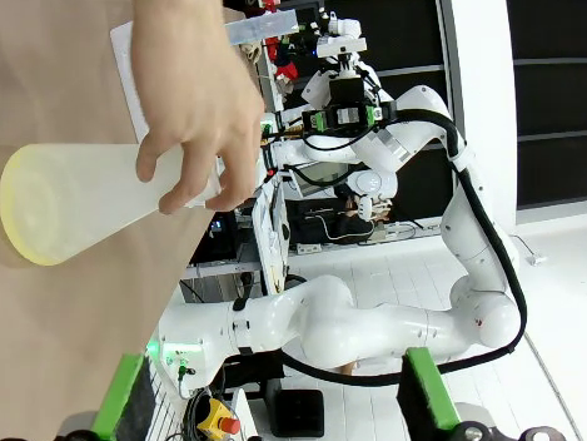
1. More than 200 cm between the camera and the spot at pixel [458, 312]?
no
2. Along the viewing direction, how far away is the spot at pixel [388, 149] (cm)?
Looks like 77.7 cm.
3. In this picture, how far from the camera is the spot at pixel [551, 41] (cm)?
The depth is 397.7 cm.
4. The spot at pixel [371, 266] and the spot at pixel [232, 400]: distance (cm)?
372.2 cm or so.
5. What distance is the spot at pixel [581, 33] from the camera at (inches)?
The spot at pixel [581, 33] sits about 154.2 in away.
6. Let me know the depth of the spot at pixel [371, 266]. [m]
It's 4.771 m away.
